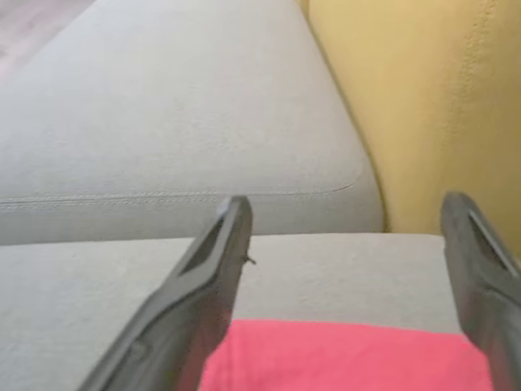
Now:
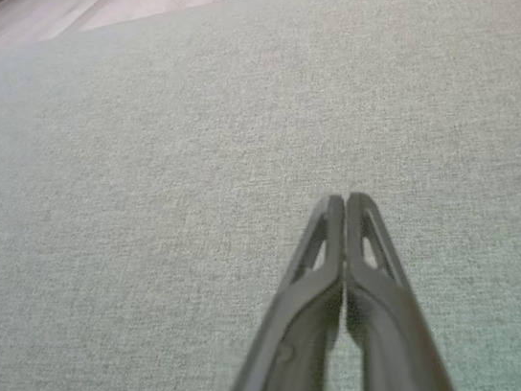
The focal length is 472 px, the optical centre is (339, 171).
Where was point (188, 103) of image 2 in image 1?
out of view
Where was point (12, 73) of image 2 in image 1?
out of view
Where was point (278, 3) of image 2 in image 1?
out of view
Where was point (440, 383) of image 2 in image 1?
on the gripper
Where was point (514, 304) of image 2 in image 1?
out of view
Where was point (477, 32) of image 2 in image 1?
out of view
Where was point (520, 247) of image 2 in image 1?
out of view
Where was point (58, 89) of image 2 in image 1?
out of view
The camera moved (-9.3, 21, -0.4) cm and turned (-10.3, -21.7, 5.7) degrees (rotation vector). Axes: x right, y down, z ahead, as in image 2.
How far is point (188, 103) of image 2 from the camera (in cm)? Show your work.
In image 1: out of view, so can't triangulate
Depth: about 28.7 cm
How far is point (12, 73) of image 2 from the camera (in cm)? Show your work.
In image 1: out of view, so can't triangulate
Depth: about 41.4 cm
